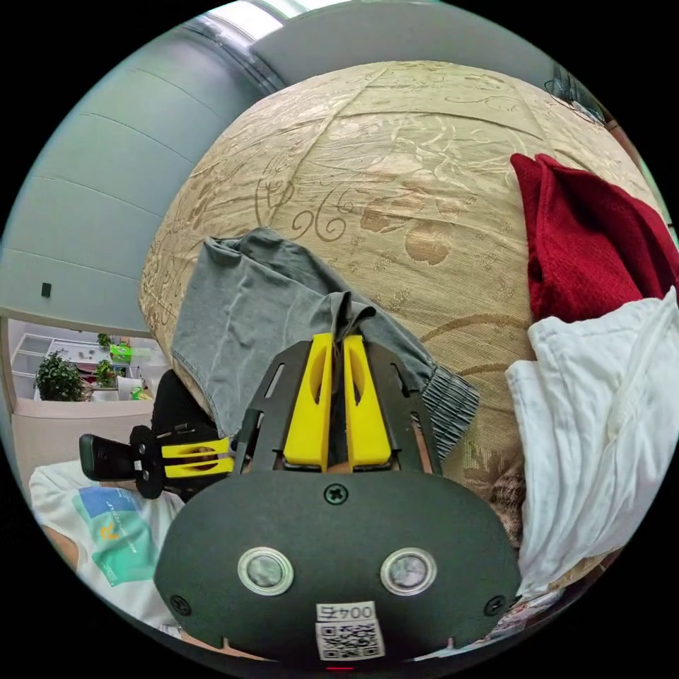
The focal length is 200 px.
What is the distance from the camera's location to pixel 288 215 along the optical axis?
0.35 metres

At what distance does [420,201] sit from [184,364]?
0.60m

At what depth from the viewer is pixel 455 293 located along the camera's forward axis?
22.5 centimetres

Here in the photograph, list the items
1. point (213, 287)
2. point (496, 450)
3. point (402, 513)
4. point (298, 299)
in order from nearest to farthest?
1. point (402, 513)
2. point (496, 450)
3. point (298, 299)
4. point (213, 287)

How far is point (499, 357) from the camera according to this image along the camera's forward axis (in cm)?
19.6

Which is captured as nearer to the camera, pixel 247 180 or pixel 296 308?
pixel 296 308

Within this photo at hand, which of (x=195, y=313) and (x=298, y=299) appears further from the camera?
(x=195, y=313)

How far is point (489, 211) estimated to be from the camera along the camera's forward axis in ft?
0.67

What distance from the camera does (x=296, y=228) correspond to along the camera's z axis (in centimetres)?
33.6

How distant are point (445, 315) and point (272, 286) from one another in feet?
0.87

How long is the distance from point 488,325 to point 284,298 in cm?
29.1

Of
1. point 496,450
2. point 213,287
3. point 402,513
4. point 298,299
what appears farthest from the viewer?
point 213,287

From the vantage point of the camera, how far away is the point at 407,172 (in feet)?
0.84

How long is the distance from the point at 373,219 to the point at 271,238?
0.575ft

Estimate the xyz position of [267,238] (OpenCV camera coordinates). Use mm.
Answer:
(-132, -190, 306)

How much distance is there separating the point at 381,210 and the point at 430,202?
79 mm

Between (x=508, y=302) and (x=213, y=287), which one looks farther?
(x=213, y=287)

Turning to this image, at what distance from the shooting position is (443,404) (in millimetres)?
174

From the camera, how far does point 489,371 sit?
0.20m

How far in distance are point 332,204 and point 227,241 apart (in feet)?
0.83

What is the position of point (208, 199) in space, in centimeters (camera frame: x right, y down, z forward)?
(-50.5, -55.1, 52.2)

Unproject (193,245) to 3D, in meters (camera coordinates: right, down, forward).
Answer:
(-0.506, -0.341, 0.510)

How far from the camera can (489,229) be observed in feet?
0.67
